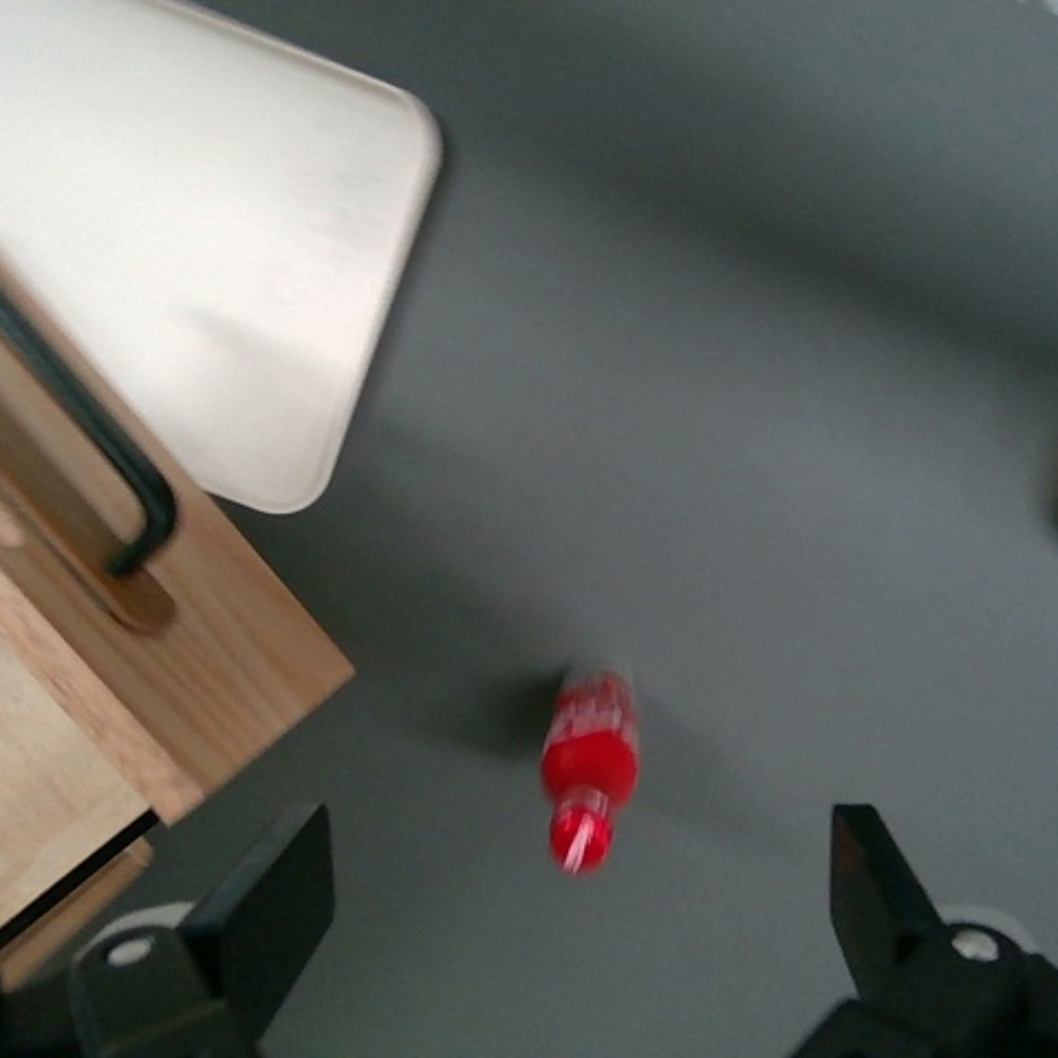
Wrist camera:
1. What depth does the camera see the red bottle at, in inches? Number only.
16.9
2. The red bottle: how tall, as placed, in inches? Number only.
7.3
